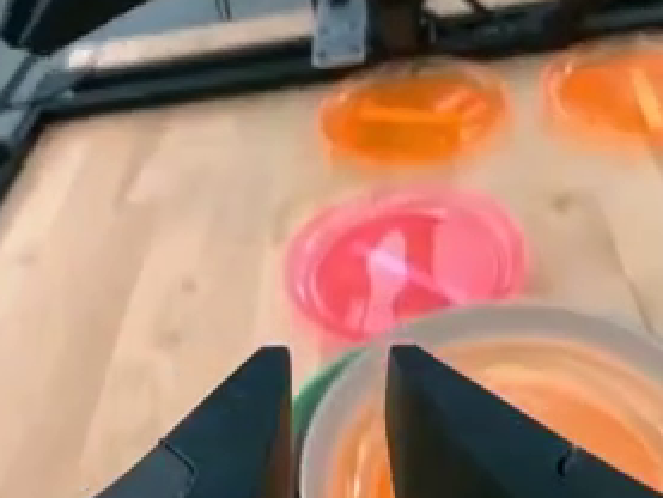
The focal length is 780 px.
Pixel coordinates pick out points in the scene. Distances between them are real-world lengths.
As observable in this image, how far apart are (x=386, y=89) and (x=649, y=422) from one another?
0.430 metres

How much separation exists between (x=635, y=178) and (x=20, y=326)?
45.9cm

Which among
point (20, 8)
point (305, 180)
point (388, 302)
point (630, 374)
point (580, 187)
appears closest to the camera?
point (20, 8)

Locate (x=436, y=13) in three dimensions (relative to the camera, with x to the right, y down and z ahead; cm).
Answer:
(10.6, -24.3, 81.4)

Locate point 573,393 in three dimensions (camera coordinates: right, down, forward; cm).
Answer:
(11.7, 7.1, 38.8)

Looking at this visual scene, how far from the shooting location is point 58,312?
1.829 ft

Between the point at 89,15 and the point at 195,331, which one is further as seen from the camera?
the point at 195,331

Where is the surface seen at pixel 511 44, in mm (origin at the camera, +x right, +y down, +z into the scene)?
(163, -188, 732)

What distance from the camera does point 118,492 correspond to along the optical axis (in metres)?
0.066

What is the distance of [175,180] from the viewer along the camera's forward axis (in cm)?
66.7

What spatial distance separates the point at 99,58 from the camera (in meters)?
0.861

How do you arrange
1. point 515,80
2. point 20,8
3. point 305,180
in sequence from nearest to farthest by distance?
point 20,8
point 305,180
point 515,80

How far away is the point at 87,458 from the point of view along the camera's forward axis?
453mm

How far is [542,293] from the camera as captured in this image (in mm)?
502

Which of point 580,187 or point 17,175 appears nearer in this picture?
point 580,187

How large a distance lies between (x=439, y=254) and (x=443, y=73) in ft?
0.797

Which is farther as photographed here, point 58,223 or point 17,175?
point 17,175

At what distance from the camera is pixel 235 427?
0.079m

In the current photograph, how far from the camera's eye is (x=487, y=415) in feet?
0.271

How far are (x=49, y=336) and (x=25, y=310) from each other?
0.041 metres

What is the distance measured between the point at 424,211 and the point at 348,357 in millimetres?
191

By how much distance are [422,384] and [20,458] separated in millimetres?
436

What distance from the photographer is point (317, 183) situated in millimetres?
634
